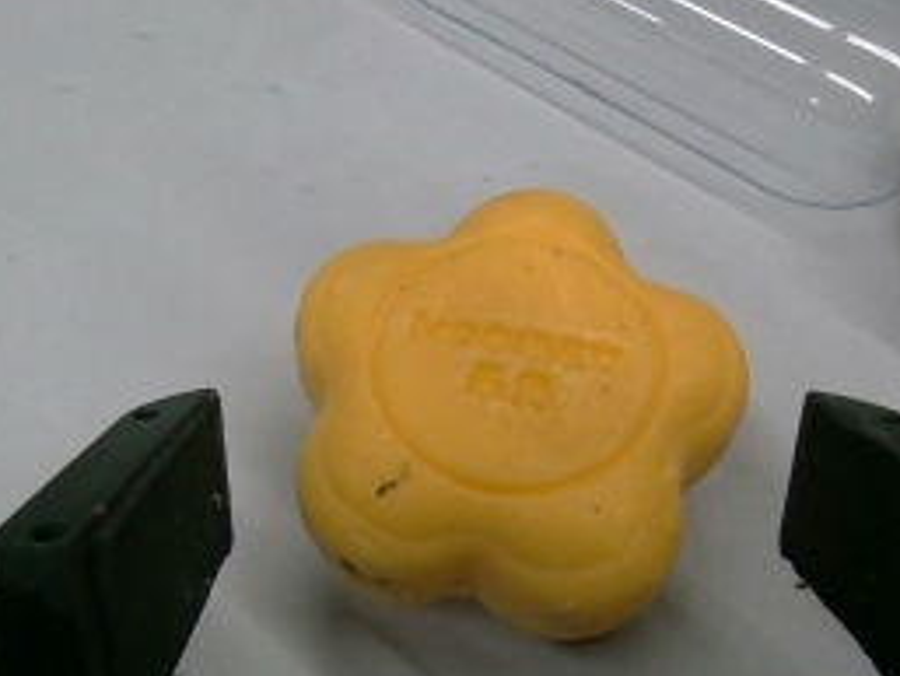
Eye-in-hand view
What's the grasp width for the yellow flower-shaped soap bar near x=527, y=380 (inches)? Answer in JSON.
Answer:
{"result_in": 2.2}
